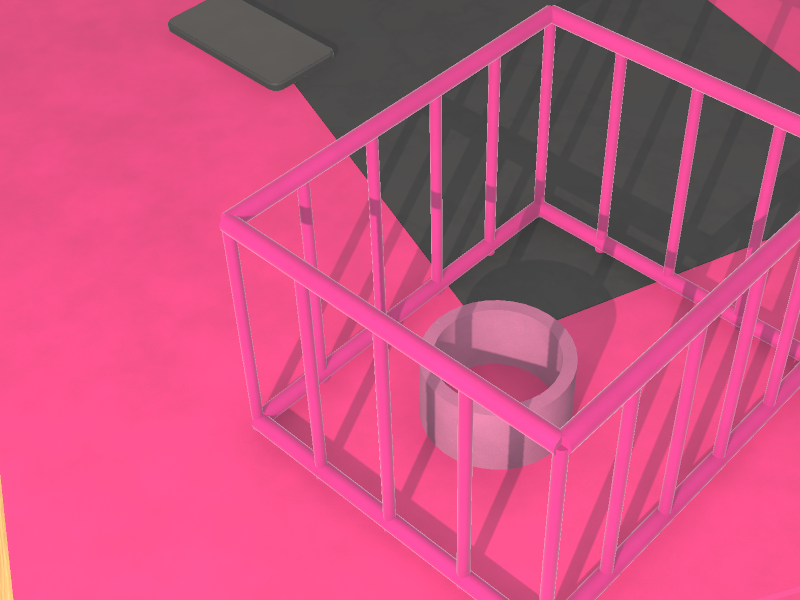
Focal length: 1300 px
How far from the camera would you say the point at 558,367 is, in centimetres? approximately 77.6 centimetres
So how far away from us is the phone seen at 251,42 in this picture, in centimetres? approximately 107.5 centimetres
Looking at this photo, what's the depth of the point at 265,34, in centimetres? approximately 108.3 centimetres
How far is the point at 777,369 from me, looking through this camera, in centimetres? approximately 75.0 centimetres
